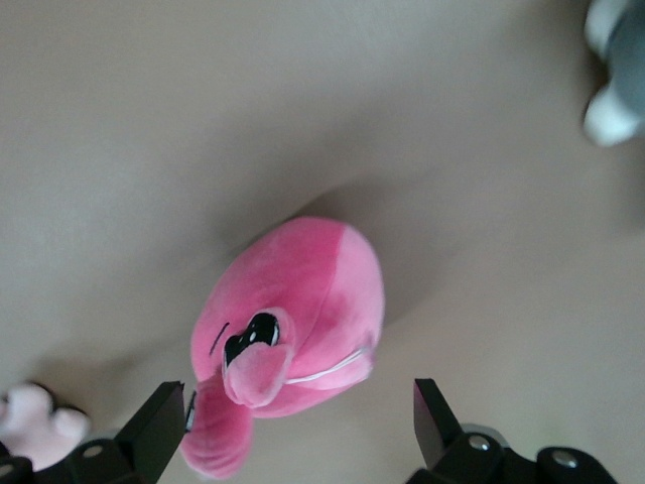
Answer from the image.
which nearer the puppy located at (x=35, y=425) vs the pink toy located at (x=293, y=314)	The pink toy.
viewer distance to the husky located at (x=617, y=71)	277 mm.
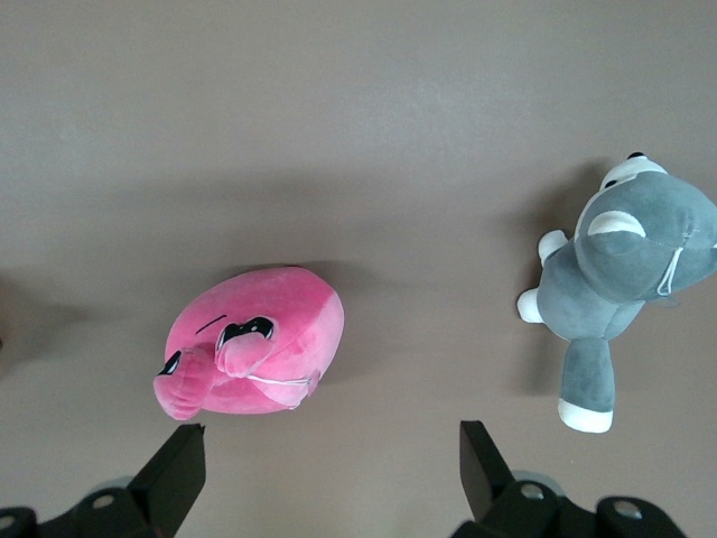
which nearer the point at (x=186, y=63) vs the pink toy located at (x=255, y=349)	The pink toy located at (x=255, y=349).
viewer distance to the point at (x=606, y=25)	434 mm.
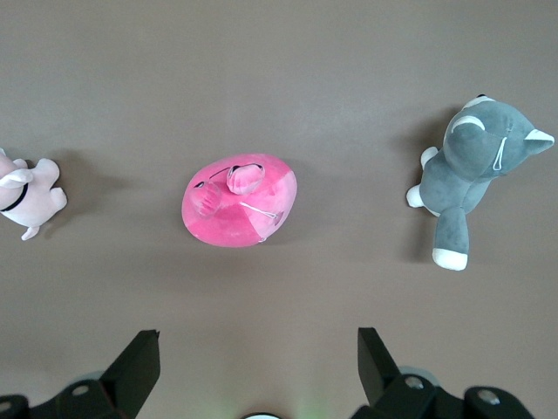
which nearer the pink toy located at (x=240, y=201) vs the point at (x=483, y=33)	The pink toy located at (x=240, y=201).
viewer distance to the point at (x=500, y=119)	455 mm.
